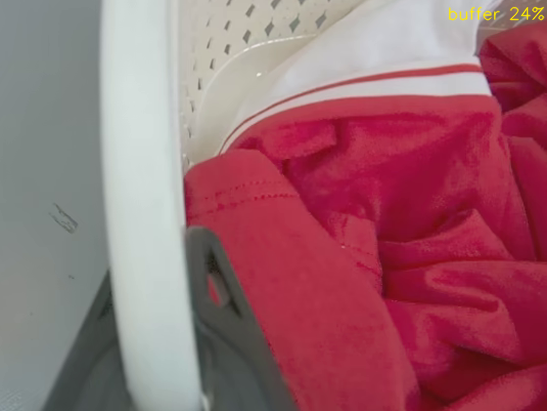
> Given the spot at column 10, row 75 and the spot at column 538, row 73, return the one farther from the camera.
The spot at column 10, row 75.
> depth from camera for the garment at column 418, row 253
7.4 inches.
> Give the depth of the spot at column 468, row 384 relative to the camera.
7.4 inches.
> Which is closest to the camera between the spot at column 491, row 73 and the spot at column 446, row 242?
The spot at column 446, row 242.
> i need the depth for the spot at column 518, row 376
7.1 inches.
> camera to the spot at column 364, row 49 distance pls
7.3 inches.
